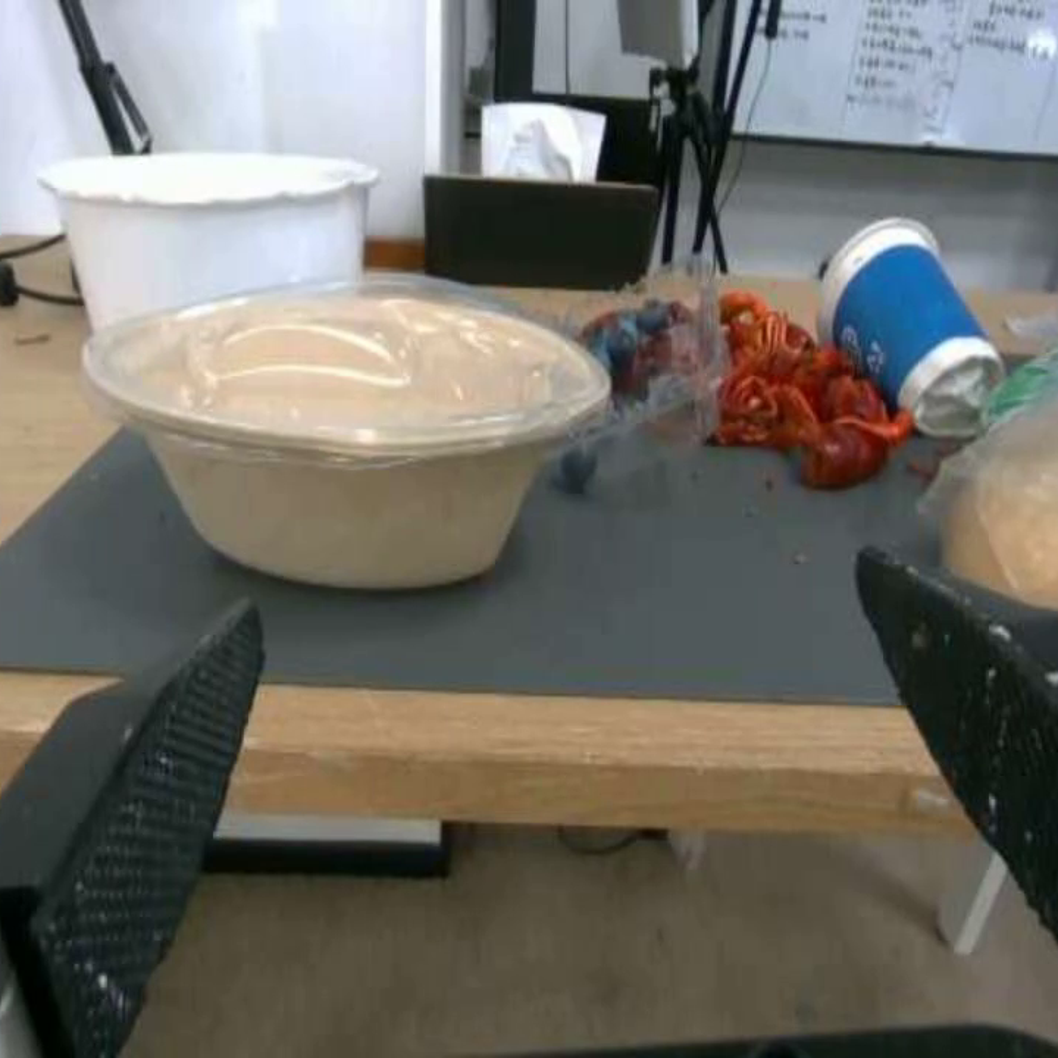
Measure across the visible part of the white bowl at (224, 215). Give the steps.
Actual size ≈ 19.4 cm
Opposite edges: (71, 246), (370, 187)
Apparent size = √((370 − 71)² + (246 − 187)²) = 305 px
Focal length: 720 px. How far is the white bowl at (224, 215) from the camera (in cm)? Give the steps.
Depth = focal length × actual size ÷ apparent size = 720 × 19.4 ÷ 305 = 45.8 cm
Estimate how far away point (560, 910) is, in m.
1.122
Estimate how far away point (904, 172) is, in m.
2.567
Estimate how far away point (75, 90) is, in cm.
75.8
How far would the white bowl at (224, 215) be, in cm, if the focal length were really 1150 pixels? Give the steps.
Depth = focal length × actual size ÷ apparent size = 1150 × 19.4 ÷ 305 = 73.1 cm
